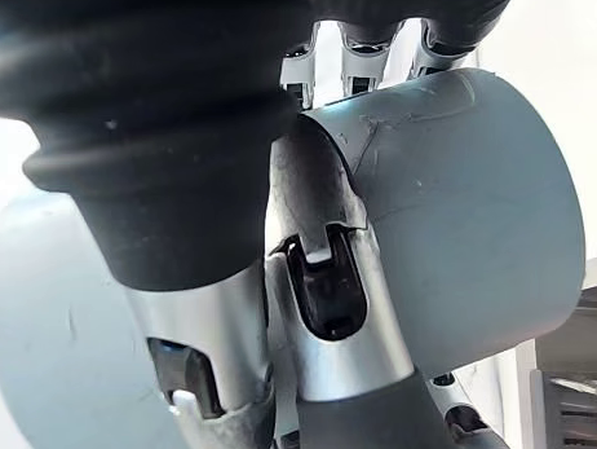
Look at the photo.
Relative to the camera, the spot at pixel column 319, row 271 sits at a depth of 2.6 in.
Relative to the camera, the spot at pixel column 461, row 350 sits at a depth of 4.0 in.
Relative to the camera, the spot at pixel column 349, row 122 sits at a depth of 4.0 in.
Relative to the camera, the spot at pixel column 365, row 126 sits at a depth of 3.9 in.
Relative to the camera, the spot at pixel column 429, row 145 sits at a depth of 3.8 in.
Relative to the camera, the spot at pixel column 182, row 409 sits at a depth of 2.6 in.
